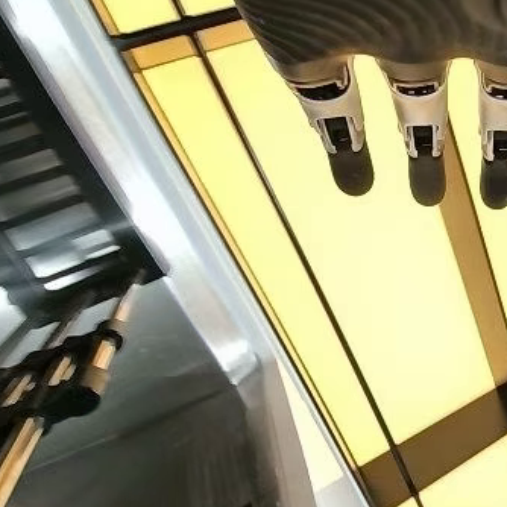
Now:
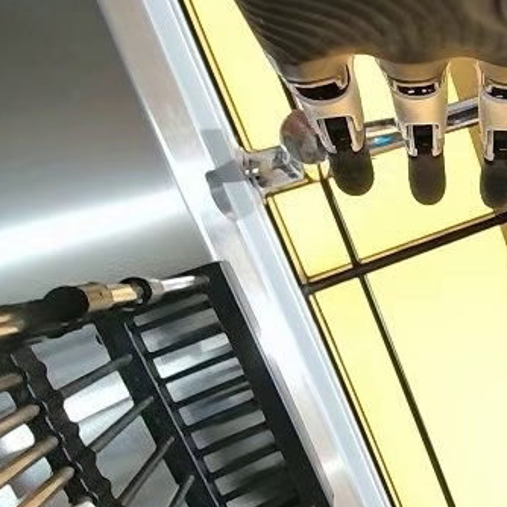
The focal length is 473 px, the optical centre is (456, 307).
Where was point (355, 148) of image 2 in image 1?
on the gripper
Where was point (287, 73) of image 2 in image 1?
on the gripper
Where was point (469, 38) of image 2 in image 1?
on the gripper
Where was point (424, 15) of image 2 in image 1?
on the gripper
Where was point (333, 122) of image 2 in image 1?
on the gripper
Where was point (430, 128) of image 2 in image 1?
on the gripper
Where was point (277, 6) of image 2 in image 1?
on the gripper
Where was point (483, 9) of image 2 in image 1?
on the gripper
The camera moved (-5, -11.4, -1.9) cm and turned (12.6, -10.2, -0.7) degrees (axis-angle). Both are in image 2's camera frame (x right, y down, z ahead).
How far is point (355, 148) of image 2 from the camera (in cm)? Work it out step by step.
In image 1: it moves with the camera, so can't triangulate
Depth by eye ≈ 15.7 cm
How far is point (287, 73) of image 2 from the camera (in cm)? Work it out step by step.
In image 1: it moves with the camera, so can't triangulate
Depth by eye ≈ 10.2 cm
